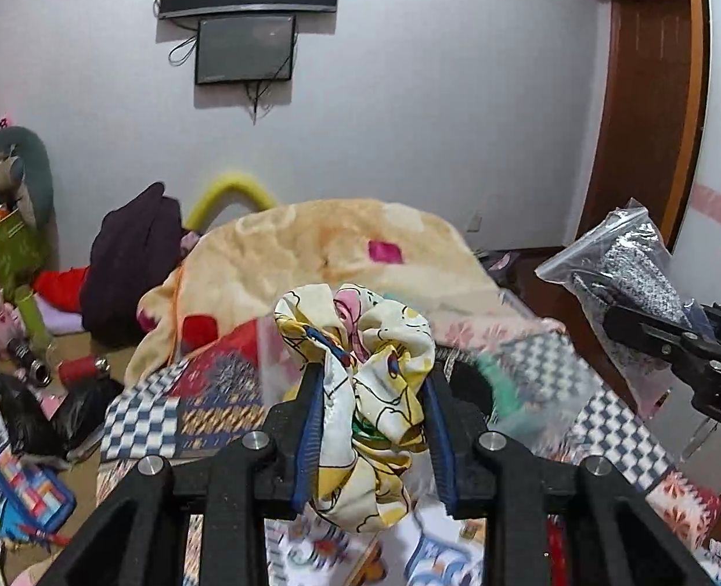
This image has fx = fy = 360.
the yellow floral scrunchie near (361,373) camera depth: 4.6 inches.
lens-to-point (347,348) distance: 4.9 inches.
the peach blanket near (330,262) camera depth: 30.7 inches.
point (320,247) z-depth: 31.7 inches.
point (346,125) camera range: 57.8 inches.
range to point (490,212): 76.7 inches.
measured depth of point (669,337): 4.5 inches.
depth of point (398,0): 47.1 inches.
